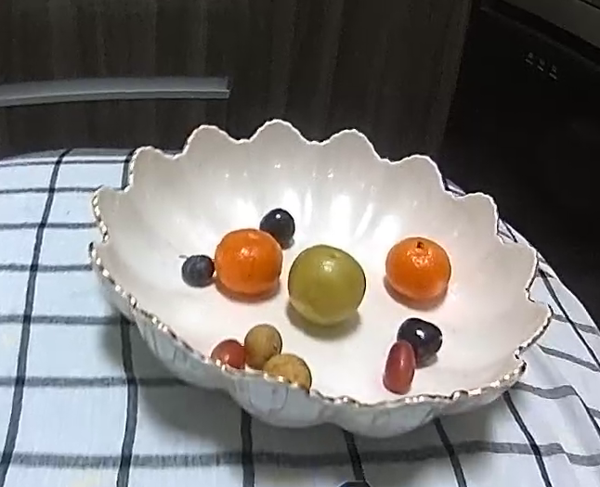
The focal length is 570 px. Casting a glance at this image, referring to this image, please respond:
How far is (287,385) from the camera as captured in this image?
0.735 feet

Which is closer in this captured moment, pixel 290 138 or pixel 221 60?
pixel 290 138

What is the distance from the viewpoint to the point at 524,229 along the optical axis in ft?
2.783

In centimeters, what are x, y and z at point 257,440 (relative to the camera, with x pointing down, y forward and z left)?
(10.1, 28.3, 1.9)

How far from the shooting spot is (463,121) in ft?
3.177

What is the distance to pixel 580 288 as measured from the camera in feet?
2.418

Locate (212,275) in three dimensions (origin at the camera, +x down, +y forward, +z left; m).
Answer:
(0.021, 0.366, 0.057)

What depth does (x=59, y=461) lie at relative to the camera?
9.56 inches

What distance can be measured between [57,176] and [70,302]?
0.548ft

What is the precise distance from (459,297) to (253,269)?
14.7 centimetres

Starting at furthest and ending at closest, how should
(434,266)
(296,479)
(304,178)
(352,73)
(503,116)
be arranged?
(352,73) → (503,116) → (304,178) → (434,266) → (296,479)

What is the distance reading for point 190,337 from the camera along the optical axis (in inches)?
12.60

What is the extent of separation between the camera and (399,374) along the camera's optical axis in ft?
1.032

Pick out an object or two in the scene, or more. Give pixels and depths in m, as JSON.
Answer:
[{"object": "white scalloped bowl", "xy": [321, 189], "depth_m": 0.453}, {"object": "green fruit", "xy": [326, 284], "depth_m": 0.333}]

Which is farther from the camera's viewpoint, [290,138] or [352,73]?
[352,73]

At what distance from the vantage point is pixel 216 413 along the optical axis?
292 mm

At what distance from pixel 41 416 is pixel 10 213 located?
0.662 feet

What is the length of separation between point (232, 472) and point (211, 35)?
73.1cm
